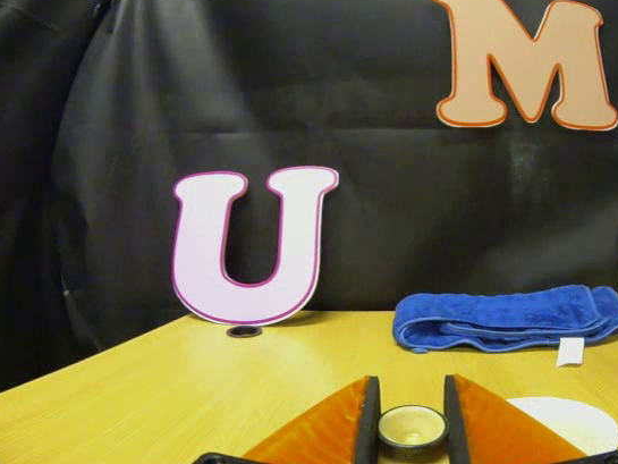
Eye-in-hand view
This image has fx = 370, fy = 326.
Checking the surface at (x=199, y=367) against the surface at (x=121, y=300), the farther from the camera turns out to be the surface at (x=121, y=300).
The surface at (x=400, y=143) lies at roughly 0.582 m from the camera.
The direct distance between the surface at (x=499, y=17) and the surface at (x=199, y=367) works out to 0.787 m.
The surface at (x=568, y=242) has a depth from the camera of 0.526 m.
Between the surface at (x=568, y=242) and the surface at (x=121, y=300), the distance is 0.864 m.
